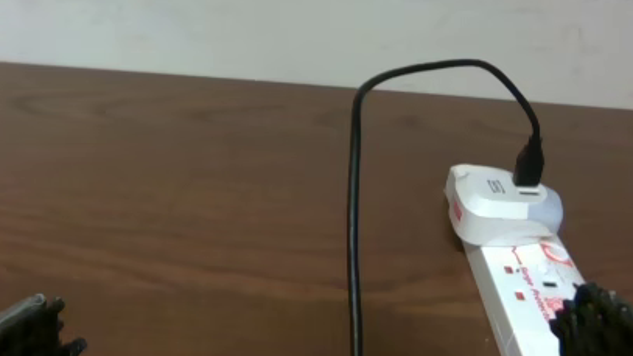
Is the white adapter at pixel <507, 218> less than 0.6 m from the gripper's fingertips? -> Yes
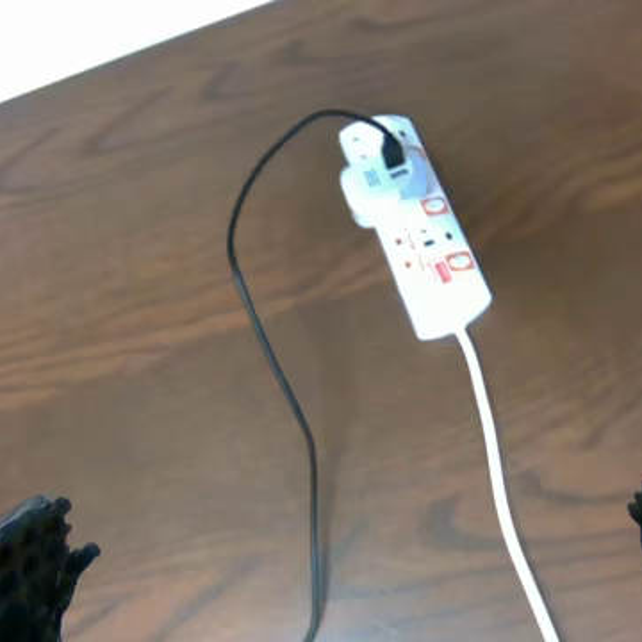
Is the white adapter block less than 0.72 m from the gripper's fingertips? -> Yes
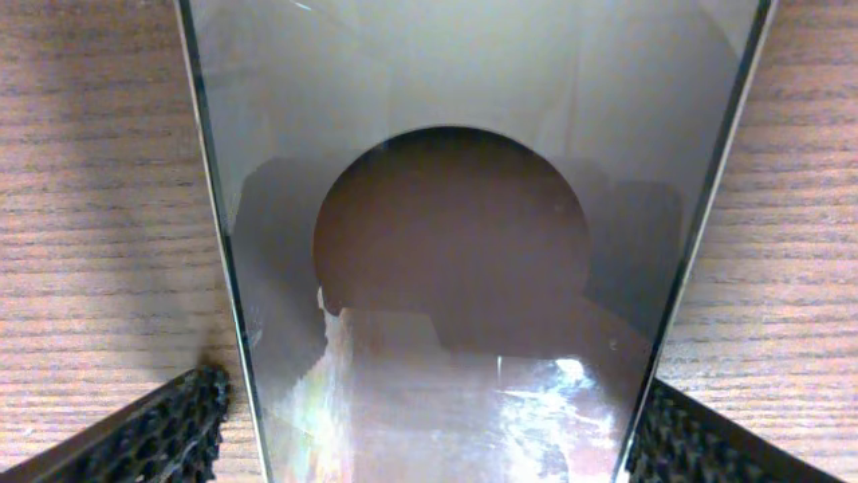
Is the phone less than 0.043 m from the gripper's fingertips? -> No
